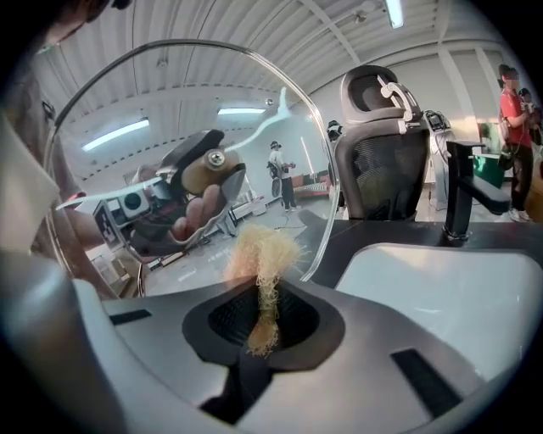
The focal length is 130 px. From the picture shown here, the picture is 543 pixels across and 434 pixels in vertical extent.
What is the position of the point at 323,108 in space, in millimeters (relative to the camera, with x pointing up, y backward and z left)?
(2584, -2475, -1310)

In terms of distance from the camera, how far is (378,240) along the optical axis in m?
0.232

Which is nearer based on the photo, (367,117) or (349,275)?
(349,275)

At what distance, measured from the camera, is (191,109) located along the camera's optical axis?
6.323 ft

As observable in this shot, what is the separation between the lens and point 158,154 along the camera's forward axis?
8.140 ft

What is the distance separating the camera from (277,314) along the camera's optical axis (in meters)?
0.091

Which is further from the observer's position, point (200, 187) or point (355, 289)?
point (355, 289)

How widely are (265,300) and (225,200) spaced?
10.1 cm

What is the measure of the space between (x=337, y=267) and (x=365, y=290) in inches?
2.77

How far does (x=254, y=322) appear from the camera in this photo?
0.291 ft

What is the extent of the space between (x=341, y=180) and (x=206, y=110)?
123.30 inches

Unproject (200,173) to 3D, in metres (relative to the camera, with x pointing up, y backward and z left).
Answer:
(0.037, -0.108, 0.065)

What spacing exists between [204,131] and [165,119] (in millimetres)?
3224

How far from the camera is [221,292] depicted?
0.228 ft

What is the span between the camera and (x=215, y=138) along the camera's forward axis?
115mm

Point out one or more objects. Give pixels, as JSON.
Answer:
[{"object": "glass", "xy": [161, 127]}]

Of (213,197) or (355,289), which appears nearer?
(213,197)

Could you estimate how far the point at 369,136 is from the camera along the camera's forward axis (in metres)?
0.234
